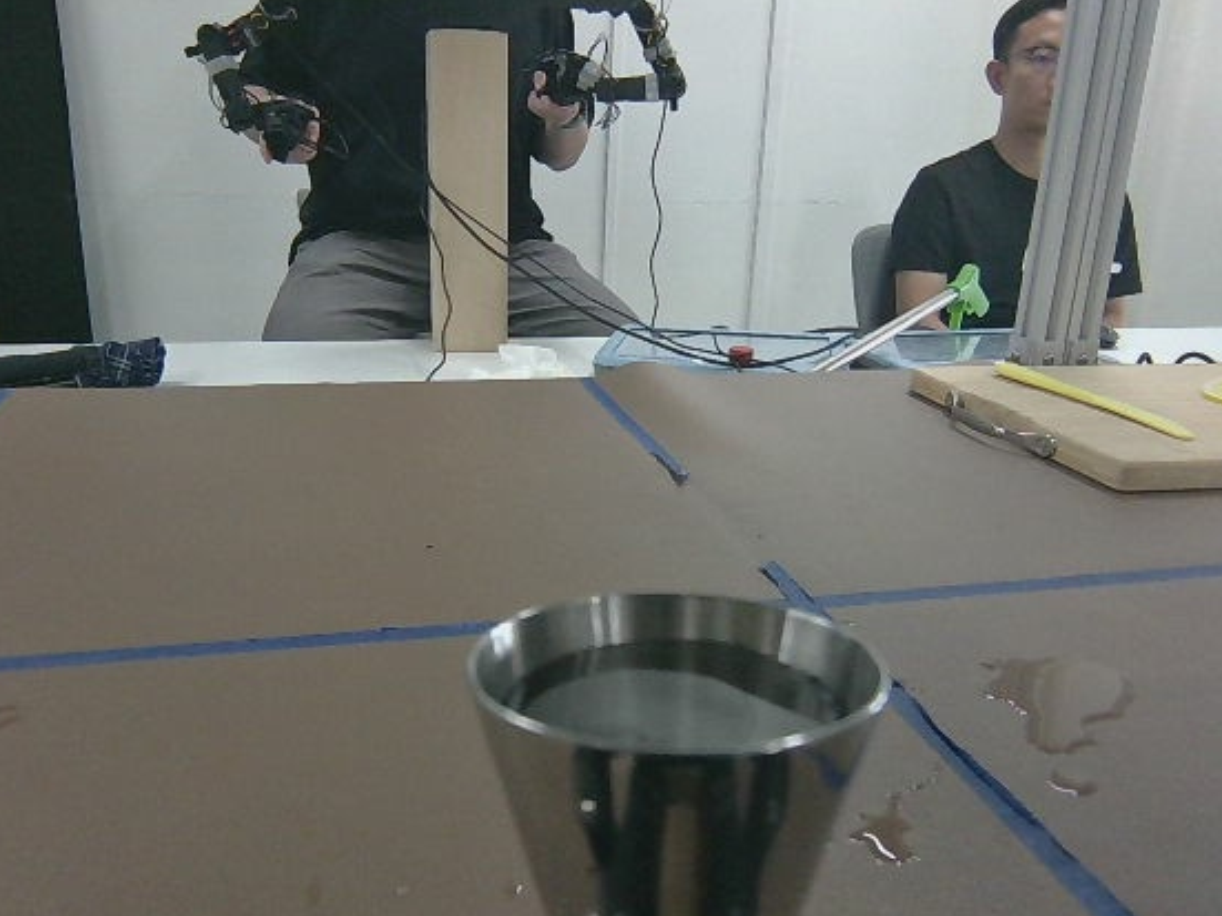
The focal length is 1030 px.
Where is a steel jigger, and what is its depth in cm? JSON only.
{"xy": [677, 784], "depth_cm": 14.4}
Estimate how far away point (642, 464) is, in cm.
58.9
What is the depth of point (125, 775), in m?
0.299
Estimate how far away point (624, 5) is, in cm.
127.6
